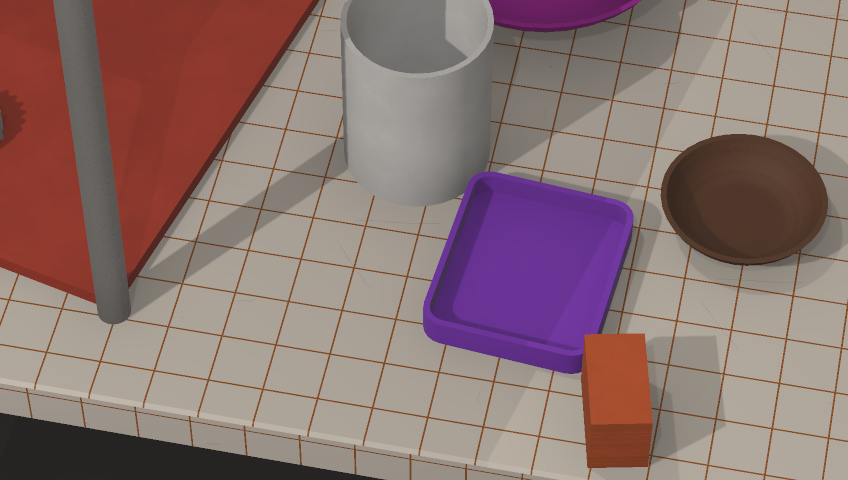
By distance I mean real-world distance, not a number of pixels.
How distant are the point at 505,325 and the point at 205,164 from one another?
184 millimetres

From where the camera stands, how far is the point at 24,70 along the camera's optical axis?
153.5 centimetres

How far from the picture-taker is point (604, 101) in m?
1.534

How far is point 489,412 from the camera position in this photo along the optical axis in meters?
1.409

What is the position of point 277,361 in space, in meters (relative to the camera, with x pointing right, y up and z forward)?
(-0.072, -0.060, 1.428)

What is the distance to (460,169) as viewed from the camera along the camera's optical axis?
4.846ft

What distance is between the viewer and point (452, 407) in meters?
1.411

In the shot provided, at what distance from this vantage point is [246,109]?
5.013 ft

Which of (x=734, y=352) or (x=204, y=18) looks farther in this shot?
(x=204, y=18)

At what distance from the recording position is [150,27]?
61.20 inches

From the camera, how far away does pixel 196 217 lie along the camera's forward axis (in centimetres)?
148.4

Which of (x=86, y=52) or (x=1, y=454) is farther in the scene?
(x=1, y=454)

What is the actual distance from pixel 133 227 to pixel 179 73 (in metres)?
0.106

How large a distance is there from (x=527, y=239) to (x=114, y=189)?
0.226m

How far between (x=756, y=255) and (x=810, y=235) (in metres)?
0.030

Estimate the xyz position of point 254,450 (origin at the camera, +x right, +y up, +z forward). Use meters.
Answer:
(-0.083, -0.103, 1.422)
